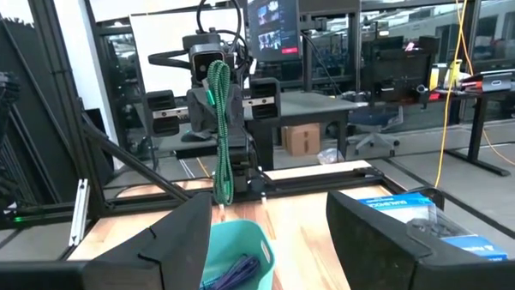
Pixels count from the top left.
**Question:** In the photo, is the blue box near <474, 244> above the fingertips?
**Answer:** No.

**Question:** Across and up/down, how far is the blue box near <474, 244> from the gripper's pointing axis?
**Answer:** Move 301 mm right and 191 mm down.

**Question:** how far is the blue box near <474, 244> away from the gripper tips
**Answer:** I estimate 413 mm.

